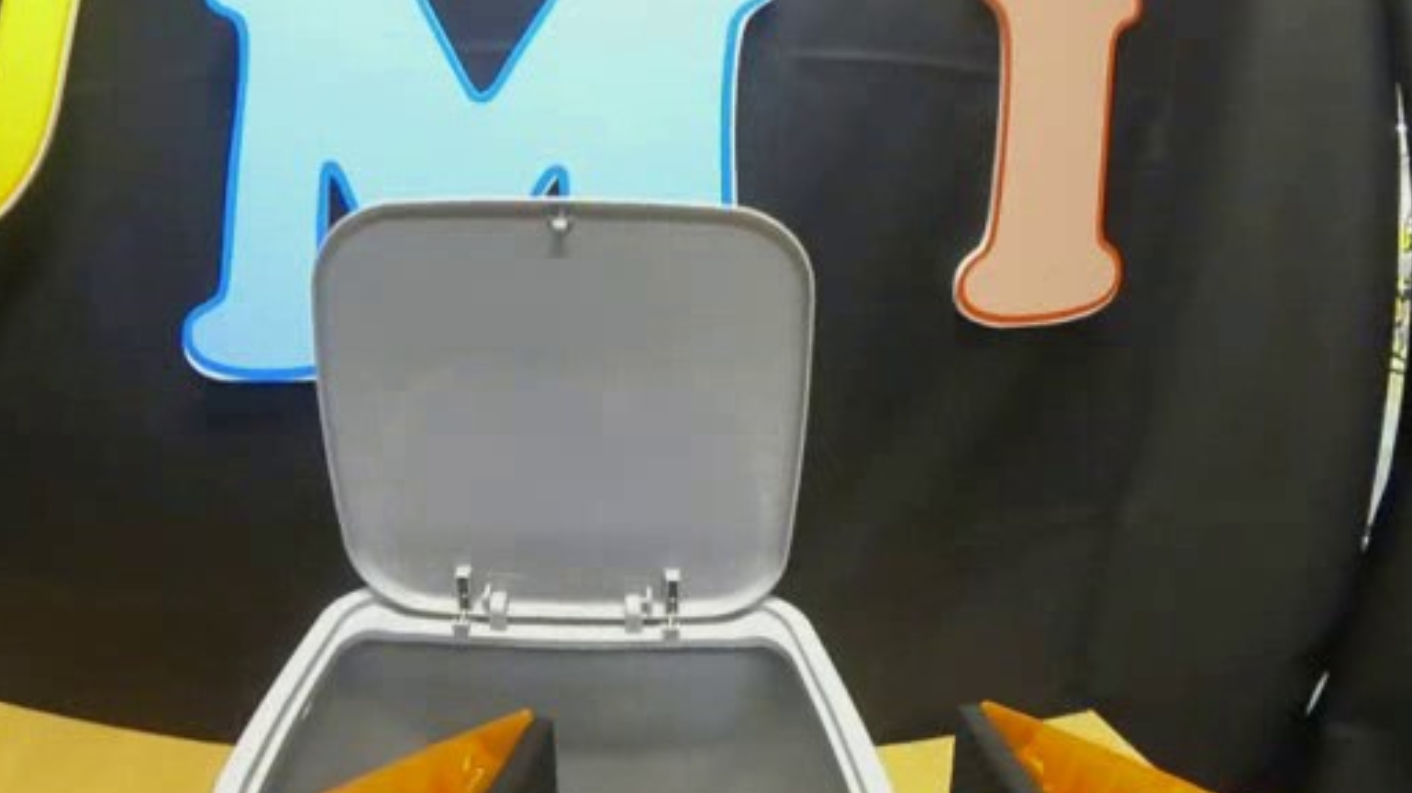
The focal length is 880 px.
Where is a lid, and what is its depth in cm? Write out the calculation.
Location: (557, 334)
Opposite edges: (323, 408), (802, 408)
Span in pixels = 802 - 323 = 479 px
Actual span ~ 19.9 cm
Distance = focal length * actual span / span in pixels = 880 * 19.9 / 479 = 36.6 cm
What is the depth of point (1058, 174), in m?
0.600
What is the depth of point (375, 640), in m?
0.353
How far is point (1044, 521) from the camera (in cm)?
67.2
